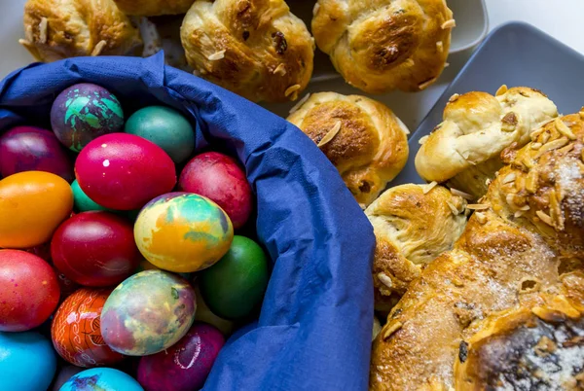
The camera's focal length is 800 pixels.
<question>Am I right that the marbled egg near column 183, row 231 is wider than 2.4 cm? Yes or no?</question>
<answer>Yes.</answer>
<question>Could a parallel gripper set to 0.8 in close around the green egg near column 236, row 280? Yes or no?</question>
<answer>No.</answer>
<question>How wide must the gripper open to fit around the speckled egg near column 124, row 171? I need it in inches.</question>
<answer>1.7 in, roughly.</answer>
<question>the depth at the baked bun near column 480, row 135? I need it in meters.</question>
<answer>0.520 m.</answer>
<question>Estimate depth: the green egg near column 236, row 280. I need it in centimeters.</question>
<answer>The depth is 47.7 cm.</answer>
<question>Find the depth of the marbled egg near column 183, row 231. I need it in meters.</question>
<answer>That's 0.447 m.</answer>
